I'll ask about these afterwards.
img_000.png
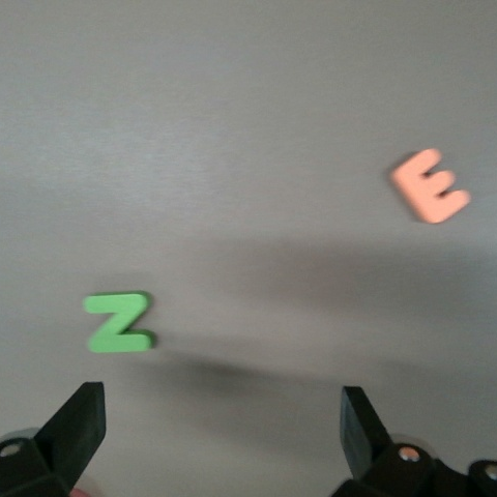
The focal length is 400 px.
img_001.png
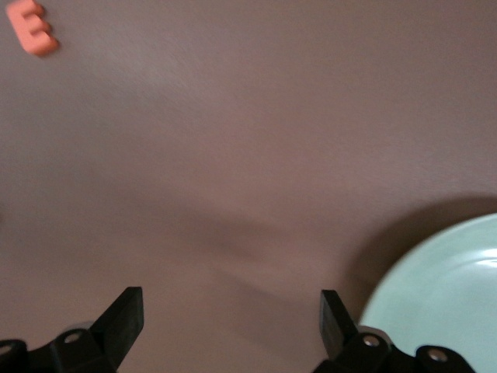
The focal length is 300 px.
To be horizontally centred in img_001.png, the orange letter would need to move right.
